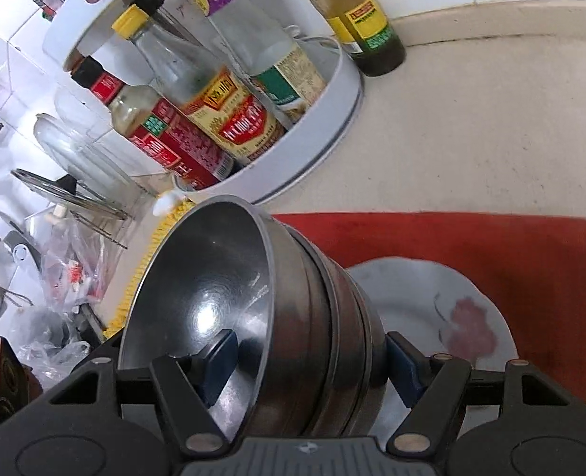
### How far would I have to move to get from the point at (75, 31) to the point at (100, 339) in a straight line?
Options: 46.7 centimeters | 28.3 centimeters
46.7 centimeters

### Okay, the point at (75, 31) versus the point at (484, 275): which one's closer to the camera?
Options: the point at (75, 31) | the point at (484, 275)
the point at (484, 275)

### What's the distance from my viewpoint to the point at (218, 154)?
Options: 41.0 centimeters | 4.5 centimeters | 19.6 centimeters | 9.4 centimeters
41.0 centimeters

### depth from camera for the point at (518, 255)
Options: 20.4 centimeters | 9.1 centimeters | 30.4 centimeters | 13.6 centimeters
20.4 centimeters

### What's the distance from my viewpoint to the point at (350, 10)?
Options: 73.2 centimeters | 16.0 centimeters | 34.3 centimeters | 156.2 centimeters
34.3 centimeters

### Estimate the real-world distance between the point at (350, 10) and the point at (518, 255).
Options: 62.4 centimeters | 240.7 centimeters | 122.6 centimeters | 31.8 centimeters
31.8 centimeters

### What's farther from the viewpoint: the point at (432, 315) or the point at (100, 339)?
Options: the point at (100, 339) | the point at (432, 315)
the point at (100, 339)

